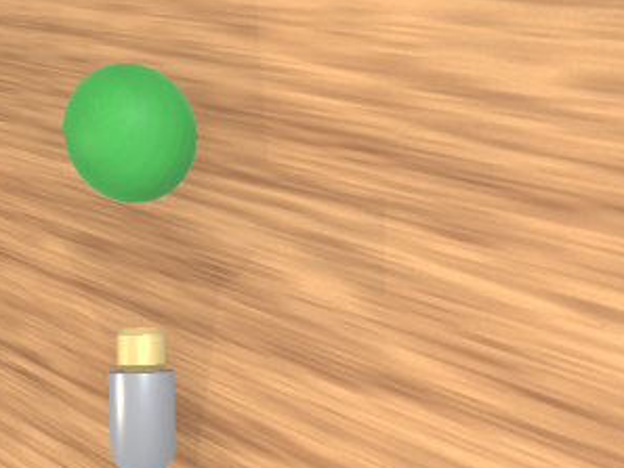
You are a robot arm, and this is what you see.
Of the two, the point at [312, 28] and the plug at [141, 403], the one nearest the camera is the plug at [141, 403].
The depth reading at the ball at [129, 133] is 5.4 inches.
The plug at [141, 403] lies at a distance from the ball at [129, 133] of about 3.0 inches.
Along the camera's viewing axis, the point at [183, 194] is 6.8 inches out.
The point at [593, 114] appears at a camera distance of 5.7 inches.
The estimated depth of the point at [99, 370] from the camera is 6.6 inches.
